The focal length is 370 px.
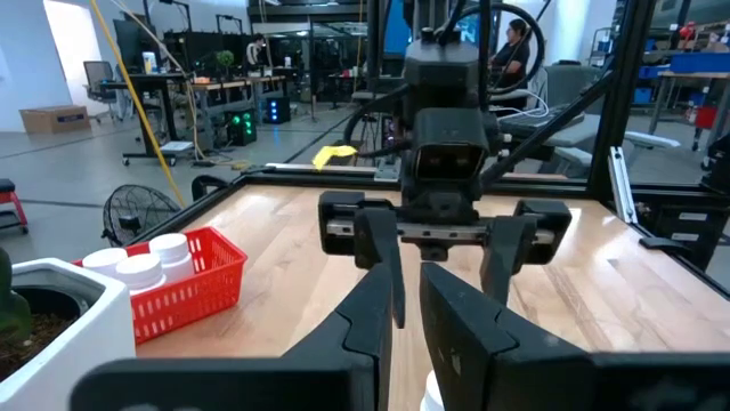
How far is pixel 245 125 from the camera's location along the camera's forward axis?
3947 mm

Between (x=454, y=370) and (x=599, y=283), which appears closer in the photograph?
(x=454, y=370)

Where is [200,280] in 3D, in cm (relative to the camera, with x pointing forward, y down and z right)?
(36.7, 7.1, -16.8)

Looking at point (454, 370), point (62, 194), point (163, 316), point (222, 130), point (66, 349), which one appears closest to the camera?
point (454, 370)

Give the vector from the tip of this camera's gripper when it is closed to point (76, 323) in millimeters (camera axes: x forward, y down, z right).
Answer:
(70, 37, -153)

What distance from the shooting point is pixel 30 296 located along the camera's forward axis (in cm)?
22.6

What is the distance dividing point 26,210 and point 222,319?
331.4cm

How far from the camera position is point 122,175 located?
333.1 centimetres

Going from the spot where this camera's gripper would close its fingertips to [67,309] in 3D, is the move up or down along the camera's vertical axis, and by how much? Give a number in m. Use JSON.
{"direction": "down", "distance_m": 0.042}

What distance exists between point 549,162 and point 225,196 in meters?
0.88

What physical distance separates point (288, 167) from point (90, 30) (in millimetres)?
5482

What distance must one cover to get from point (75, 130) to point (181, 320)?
580.1cm

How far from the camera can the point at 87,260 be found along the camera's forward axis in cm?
35.0

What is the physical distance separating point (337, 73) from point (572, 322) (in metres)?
4.50

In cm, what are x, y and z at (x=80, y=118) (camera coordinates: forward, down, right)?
(471.1, -117.7, -371.1)

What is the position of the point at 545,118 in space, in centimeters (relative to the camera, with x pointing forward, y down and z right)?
(102.4, -25.5, 49.6)

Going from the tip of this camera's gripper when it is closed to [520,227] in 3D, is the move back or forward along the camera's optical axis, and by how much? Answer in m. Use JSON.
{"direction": "forward", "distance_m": 0.144}

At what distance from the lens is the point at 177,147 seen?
3.59m

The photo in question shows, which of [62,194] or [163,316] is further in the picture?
[62,194]

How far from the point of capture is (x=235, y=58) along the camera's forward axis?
160.02 inches

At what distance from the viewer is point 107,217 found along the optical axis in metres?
1.81

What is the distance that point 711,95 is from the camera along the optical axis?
3613 mm

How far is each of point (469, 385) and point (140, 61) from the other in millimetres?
4574

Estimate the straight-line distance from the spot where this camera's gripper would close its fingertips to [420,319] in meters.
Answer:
0.30

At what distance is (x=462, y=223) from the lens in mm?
266

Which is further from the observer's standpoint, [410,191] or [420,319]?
[420,319]

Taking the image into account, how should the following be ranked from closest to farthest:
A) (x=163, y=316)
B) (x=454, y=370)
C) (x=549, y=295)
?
(x=454, y=370) < (x=163, y=316) < (x=549, y=295)
